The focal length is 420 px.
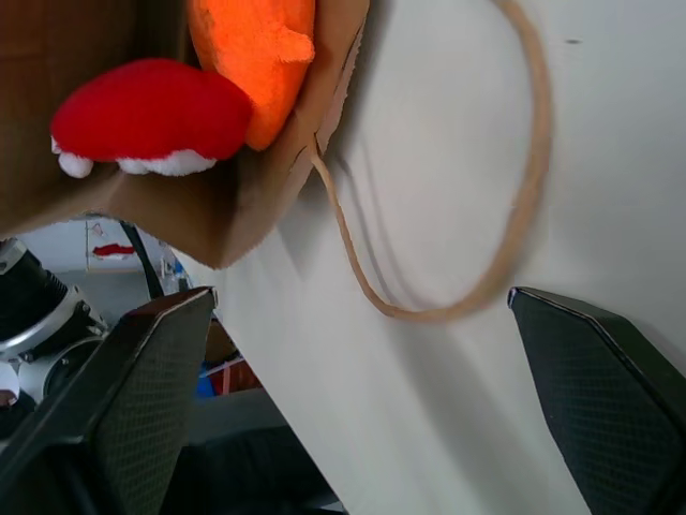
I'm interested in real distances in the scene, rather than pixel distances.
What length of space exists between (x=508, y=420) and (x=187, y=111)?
0.15 metres

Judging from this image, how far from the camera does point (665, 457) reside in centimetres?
5.8

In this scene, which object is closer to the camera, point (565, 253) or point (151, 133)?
point (565, 253)

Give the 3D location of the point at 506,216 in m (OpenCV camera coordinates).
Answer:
(0.040, -0.010, 0.100)

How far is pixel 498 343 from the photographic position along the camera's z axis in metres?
0.11

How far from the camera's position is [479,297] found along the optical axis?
0.370 feet

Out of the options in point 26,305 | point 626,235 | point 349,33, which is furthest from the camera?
point 26,305

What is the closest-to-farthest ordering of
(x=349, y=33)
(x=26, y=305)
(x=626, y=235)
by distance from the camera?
(x=626, y=235) < (x=349, y=33) < (x=26, y=305)

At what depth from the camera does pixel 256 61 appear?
15.4 cm

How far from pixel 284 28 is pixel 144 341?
0.12 metres

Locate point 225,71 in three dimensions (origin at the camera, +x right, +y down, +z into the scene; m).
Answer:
(-0.042, -0.071, 0.160)

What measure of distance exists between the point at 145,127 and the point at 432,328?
12.3cm

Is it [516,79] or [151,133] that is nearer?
[516,79]

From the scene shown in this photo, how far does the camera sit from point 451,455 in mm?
134

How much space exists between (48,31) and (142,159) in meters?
0.06

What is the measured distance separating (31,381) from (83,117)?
0.22 meters

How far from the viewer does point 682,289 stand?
8.1cm

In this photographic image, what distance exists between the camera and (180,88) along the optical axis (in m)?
0.15

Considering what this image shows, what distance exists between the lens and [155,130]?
153 millimetres

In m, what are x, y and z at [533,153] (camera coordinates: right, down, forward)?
(0.043, -0.023, 0.092)

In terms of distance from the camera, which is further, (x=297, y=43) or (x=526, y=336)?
(x=297, y=43)

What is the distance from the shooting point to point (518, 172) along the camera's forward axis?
0.10m

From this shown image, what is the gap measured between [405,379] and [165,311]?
99 millimetres
